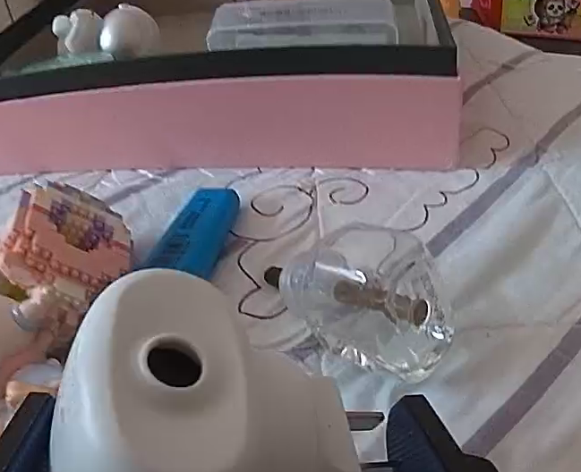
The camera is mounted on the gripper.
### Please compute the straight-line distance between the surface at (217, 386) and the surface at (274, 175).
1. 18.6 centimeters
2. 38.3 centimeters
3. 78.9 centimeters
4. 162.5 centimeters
1

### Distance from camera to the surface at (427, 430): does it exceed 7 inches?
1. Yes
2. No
2

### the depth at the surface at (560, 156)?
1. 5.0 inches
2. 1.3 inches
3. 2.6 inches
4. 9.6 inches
4

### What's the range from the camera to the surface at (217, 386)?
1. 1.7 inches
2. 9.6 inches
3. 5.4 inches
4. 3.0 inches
4

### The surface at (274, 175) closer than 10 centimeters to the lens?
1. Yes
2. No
2

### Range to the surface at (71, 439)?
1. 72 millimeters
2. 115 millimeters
1

